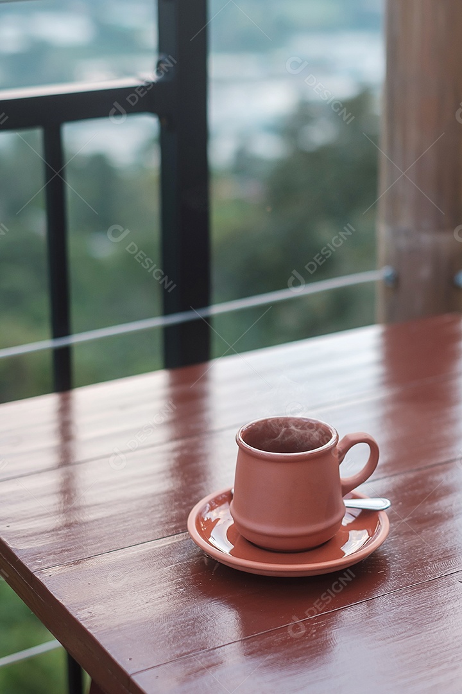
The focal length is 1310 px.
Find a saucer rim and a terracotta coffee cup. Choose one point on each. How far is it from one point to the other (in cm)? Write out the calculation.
Saucer rim: pixel (287, 567), depth ≈ 96.9 cm
Terracotta coffee cup: pixel (294, 482), depth ≈ 98.0 cm
Gap across the image ≈ 6.2 cm
Depth gap = 98.0 - 96.9 = 1.1 cm
Total distance = √(gap across the image² + depth gap²) = √(6.2² + 1.1²) = 6.3 cm
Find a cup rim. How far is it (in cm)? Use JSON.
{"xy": [287, 454], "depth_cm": 97.7}
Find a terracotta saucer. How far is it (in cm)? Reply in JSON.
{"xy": [285, 563], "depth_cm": 98.1}
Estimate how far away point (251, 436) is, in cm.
102.6
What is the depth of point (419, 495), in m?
1.121
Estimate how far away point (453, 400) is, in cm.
136.0
